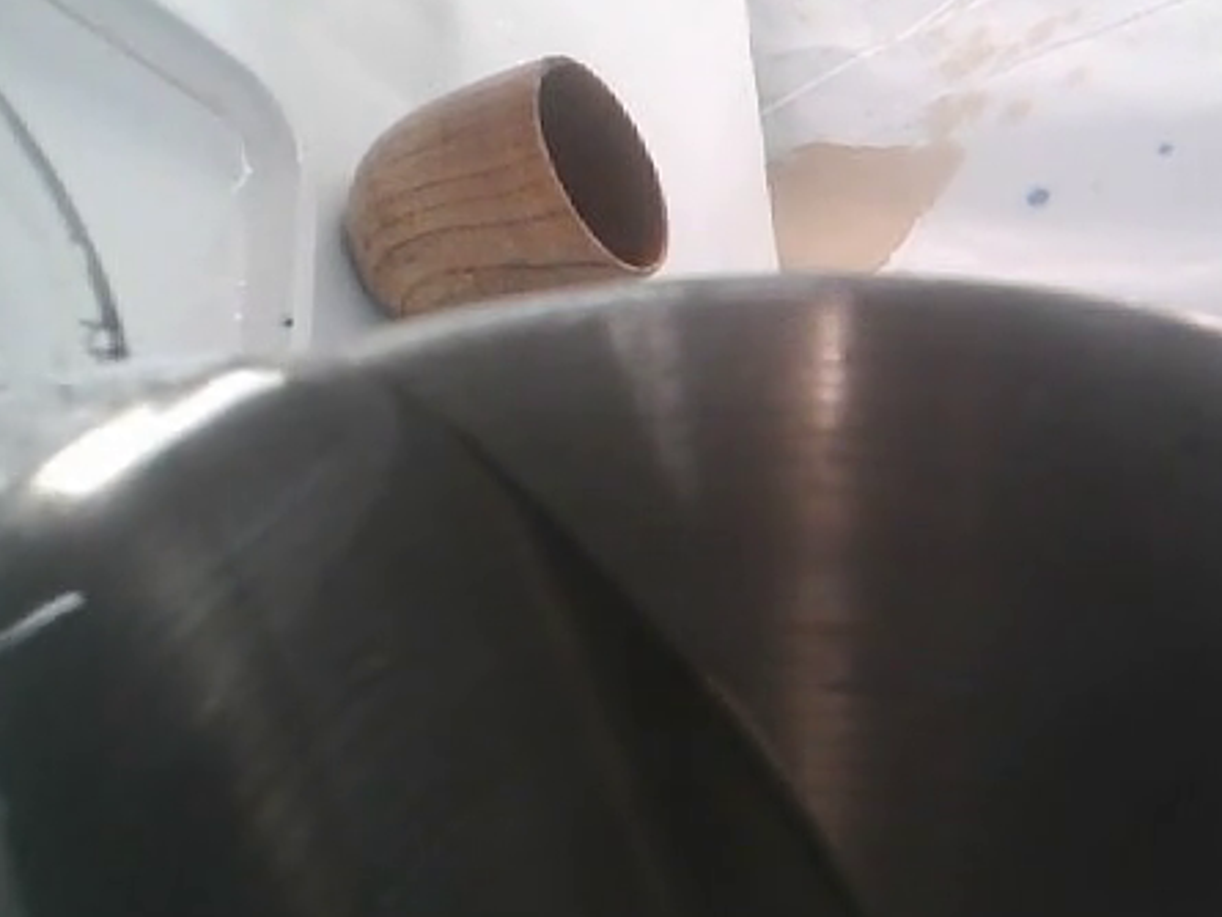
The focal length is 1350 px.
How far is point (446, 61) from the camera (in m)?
0.542
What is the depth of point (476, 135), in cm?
41.6
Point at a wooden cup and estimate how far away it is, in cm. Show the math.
Position in the image: (517, 185)
Edges: (346, 208), (650, 158)
Size in pixels = sqrt((650 - 346)**2 + (208 - 158)**2) = 308 px
Real size ~ 10.2 cm
Distance = focal length * real size / size in pixels = 1350 * 10.2 / 308 = 44.7 cm
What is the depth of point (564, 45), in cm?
64.9
